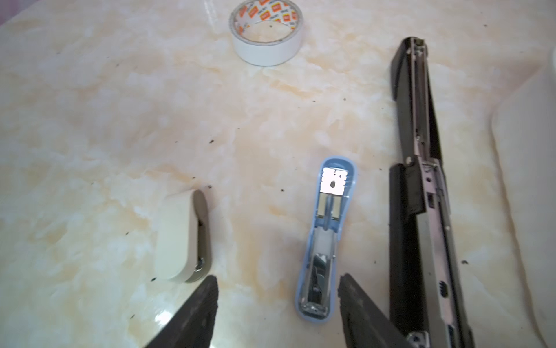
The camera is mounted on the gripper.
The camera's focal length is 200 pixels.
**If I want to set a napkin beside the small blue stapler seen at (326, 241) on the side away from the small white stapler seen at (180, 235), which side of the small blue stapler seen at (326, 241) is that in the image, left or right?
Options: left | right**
right

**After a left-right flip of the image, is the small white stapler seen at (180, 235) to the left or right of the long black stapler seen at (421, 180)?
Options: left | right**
right

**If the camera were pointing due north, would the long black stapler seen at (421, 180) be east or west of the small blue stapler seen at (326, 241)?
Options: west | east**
east

